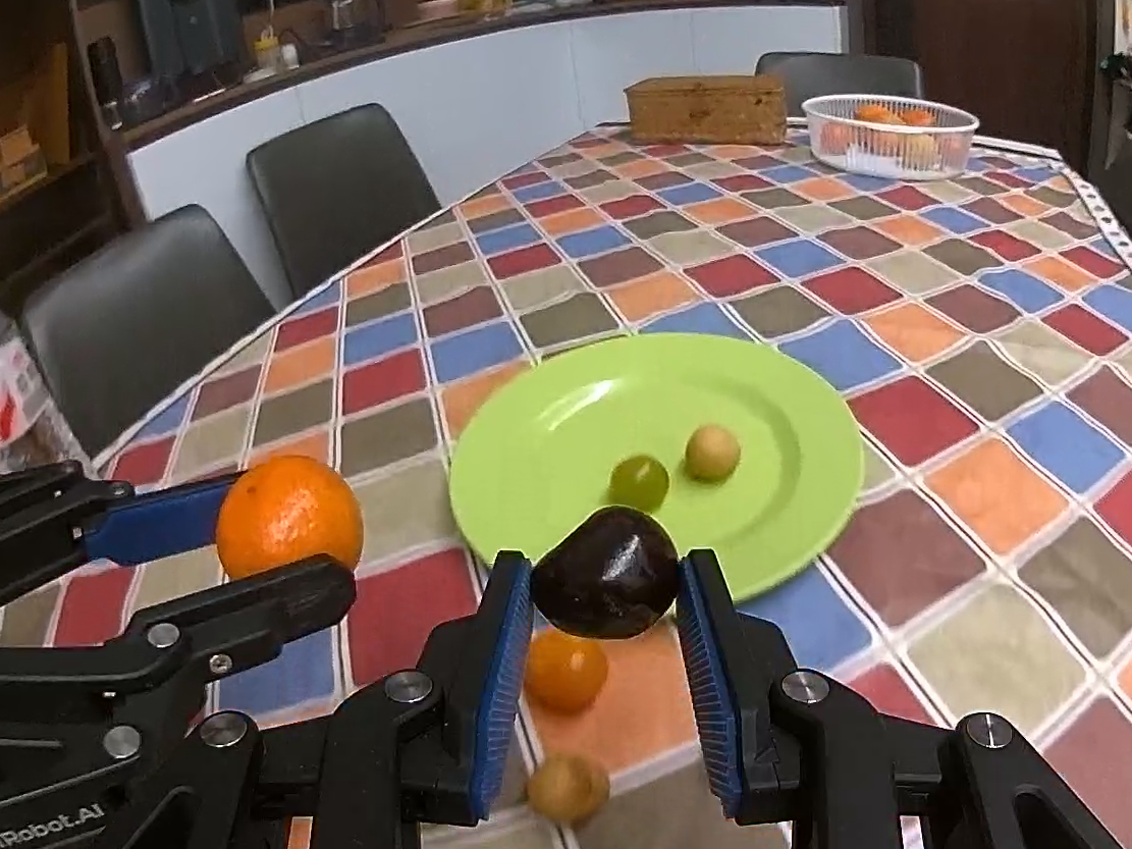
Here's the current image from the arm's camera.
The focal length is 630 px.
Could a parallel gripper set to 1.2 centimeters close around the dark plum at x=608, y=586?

no

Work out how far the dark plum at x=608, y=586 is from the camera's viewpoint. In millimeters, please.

It's about 112 millimeters away.

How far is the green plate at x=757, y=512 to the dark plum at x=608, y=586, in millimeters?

Around 203 millimeters.

